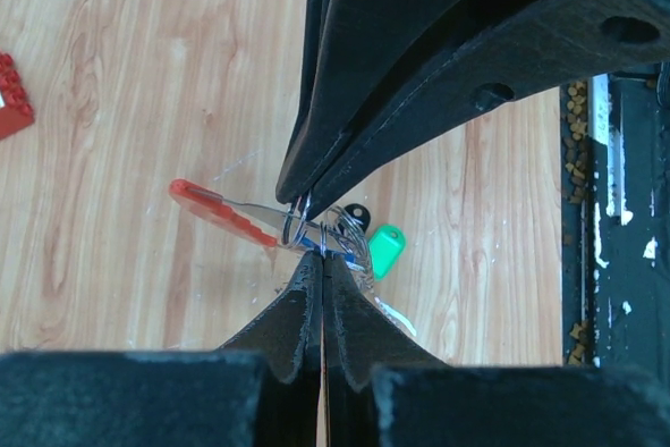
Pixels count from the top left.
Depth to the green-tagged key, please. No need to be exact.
33cm
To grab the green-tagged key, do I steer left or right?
Right
